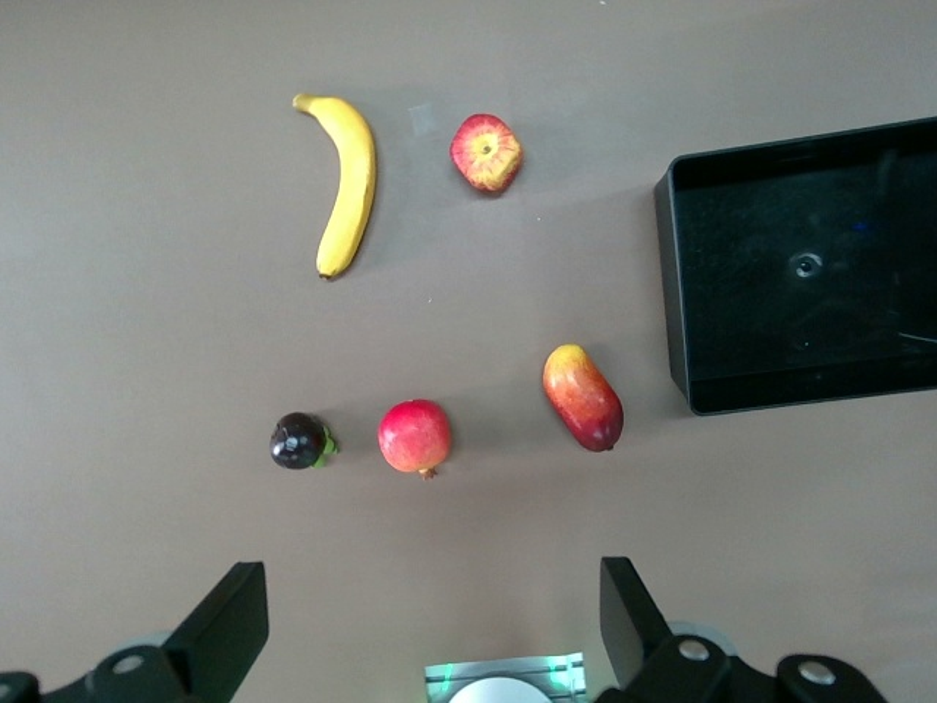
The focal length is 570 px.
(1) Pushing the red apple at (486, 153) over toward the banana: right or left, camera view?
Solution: left
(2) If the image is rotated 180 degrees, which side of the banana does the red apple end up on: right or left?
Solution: left
